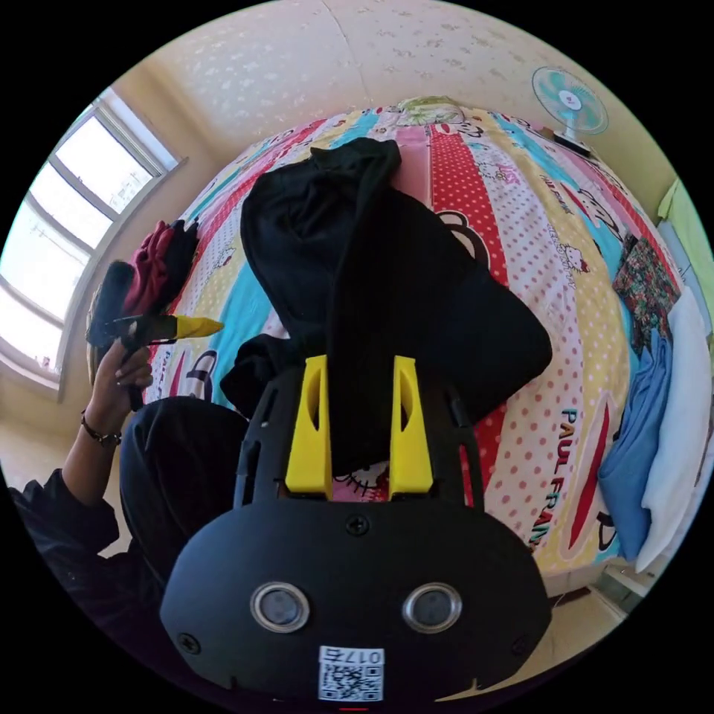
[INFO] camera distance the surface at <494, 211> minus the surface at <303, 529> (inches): 7.0
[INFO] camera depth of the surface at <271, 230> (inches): 11.8
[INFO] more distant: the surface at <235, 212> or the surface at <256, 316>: surface at <235, 212>
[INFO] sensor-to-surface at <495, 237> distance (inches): 8.3
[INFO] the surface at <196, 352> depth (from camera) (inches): 11.1
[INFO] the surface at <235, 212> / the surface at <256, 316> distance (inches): 16.4
